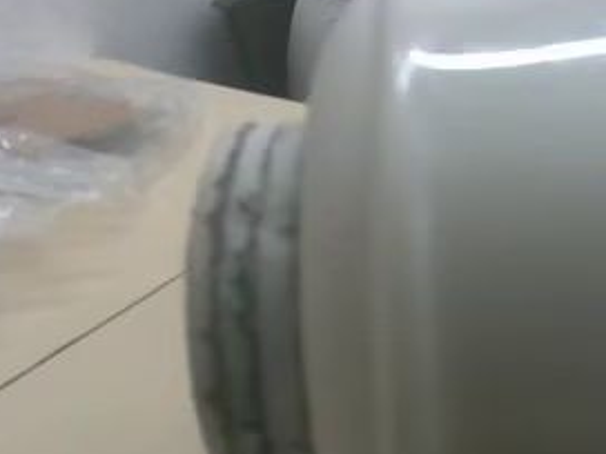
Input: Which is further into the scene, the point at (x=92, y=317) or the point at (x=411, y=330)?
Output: the point at (x=92, y=317)
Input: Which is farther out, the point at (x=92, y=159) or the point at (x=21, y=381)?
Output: the point at (x=92, y=159)
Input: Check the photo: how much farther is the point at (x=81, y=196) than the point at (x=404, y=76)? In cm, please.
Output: 52.2 cm
